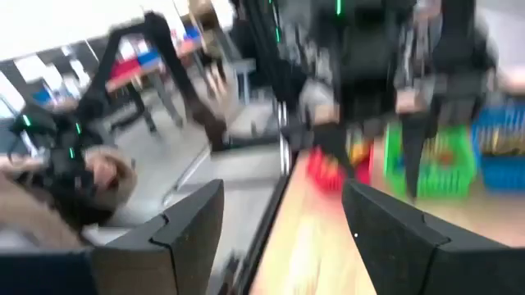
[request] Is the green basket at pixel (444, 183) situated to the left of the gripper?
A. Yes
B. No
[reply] B. No
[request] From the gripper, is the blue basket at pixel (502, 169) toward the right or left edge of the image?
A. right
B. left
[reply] A. right
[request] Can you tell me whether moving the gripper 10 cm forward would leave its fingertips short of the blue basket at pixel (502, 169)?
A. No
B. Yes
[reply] B. Yes
